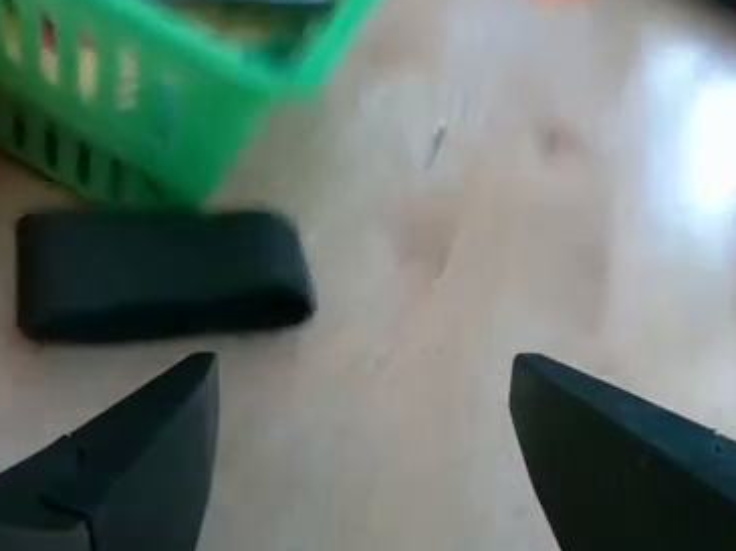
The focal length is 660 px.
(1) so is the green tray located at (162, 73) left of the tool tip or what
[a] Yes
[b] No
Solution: a
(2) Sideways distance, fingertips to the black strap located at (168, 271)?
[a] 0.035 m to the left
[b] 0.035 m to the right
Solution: a
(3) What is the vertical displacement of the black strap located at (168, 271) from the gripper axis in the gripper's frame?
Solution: 0.014 m up
